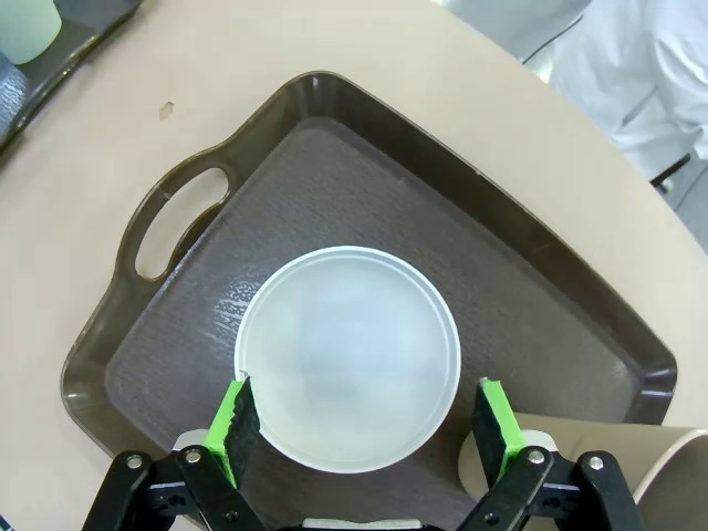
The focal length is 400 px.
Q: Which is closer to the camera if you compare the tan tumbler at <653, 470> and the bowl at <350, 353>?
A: Between the tan tumbler at <653, 470> and the bowl at <350, 353>, the lens is nearest to the tan tumbler.
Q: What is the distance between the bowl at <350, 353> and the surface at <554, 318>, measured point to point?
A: The actual distance between the bowl at <350, 353> and the surface at <554, 318> is close to 16.1 centimeters.
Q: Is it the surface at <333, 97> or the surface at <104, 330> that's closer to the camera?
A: Of the surface at <333, 97> and the surface at <104, 330>, nearest the camera position is the surface at <104, 330>.
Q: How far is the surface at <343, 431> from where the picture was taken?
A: The estimated depth of the surface at <343, 431> from the camera is 19.3 centimeters.
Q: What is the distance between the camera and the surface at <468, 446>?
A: From the viewpoint of this photo, the surface at <468, 446> is 23.7 centimeters away.
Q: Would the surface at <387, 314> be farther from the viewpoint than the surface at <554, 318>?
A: No.
